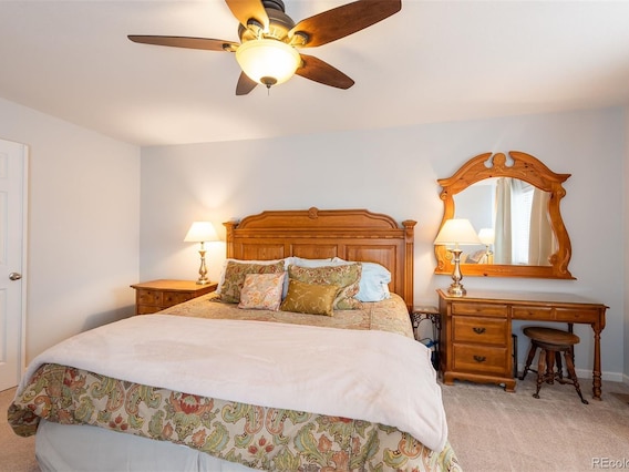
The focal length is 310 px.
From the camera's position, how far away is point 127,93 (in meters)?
2.53

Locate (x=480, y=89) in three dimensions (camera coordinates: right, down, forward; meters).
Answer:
(1.33, -1.18, 2.49)

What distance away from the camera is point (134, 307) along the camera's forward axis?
13.0ft

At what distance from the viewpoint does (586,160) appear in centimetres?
293

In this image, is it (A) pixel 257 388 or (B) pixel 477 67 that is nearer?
(A) pixel 257 388

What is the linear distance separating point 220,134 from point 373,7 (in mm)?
2671

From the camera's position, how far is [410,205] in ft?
10.8

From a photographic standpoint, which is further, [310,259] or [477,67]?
[310,259]

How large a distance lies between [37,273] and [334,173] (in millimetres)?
3140

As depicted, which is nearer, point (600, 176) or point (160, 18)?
point (160, 18)

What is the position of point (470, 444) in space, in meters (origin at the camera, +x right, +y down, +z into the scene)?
(0.97, 1.31, 1.94)

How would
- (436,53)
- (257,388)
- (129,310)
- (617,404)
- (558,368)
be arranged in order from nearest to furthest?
1. (257,388)
2. (436,53)
3. (617,404)
4. (558,368)
5. (129,310)

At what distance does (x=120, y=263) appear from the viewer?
3.78 meters

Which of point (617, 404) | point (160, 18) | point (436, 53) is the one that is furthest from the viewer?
point (617, 404)

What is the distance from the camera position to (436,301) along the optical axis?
324 cm

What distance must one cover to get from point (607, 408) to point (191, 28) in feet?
12.8

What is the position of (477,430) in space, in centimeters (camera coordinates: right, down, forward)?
(110, 131, 208)

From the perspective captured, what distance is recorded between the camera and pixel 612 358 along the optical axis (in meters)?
2.85

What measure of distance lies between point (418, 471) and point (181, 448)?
104cm

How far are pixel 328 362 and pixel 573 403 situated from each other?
91.9 inches

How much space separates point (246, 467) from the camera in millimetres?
1312

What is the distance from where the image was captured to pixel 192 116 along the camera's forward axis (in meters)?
3.02

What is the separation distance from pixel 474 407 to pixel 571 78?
2.58 metres
